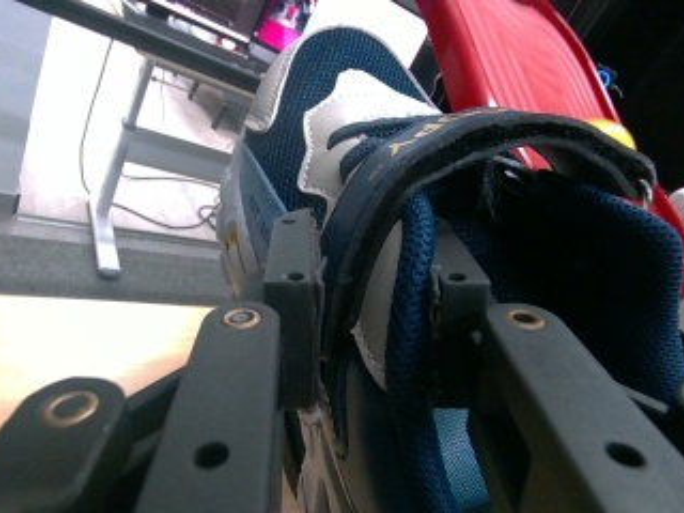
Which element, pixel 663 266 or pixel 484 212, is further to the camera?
pixel 484 212

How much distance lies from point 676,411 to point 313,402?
0.06 m

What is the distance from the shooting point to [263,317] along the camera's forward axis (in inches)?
2.96

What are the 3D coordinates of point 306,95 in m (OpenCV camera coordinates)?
(-0.013, -0.058, 0.166)

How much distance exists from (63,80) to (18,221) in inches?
23.96

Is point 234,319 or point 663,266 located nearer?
point 234,319

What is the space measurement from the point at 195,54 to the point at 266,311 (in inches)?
40.76

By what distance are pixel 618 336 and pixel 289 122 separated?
0.12m

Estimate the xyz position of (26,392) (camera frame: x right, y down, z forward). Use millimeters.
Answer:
(-251, 108, 358)

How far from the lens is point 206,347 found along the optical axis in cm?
6.8

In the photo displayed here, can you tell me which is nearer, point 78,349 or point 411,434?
point 411,434

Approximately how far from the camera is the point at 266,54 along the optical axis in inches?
67.47

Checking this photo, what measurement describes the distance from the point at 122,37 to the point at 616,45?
1398 mm

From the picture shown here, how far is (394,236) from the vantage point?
0.09 m

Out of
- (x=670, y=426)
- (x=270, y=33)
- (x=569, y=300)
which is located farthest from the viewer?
(x=270, y=33)

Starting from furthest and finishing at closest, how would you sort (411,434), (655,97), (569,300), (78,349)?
(655,97) > (78,349) > (569,300) > (411,434)

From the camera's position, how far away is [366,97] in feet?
0.54

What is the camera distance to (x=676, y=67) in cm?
133.7

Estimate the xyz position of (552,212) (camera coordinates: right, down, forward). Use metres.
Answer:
(0.055, -0.011, 0.122)

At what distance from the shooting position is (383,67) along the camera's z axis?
0.579ft

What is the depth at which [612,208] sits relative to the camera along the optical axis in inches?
4.12

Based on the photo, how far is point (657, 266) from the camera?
0.10 meters
